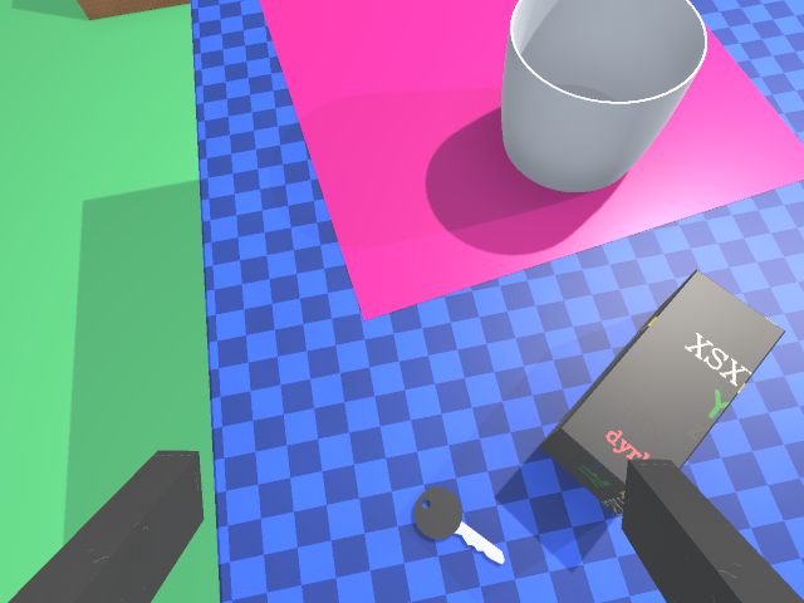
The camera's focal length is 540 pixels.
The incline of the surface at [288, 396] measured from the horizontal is 0°.
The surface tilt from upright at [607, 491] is 0°.
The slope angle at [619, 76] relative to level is 82°.
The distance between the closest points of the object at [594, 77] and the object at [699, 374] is 7.7 centimetres.
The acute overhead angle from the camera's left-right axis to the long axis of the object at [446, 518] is 19°.
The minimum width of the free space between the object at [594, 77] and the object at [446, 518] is 18.9 centimetres.
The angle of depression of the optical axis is 66°.
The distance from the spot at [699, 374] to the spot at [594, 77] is 21.7 centimetres.
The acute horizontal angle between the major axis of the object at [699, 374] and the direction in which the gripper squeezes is 47°.
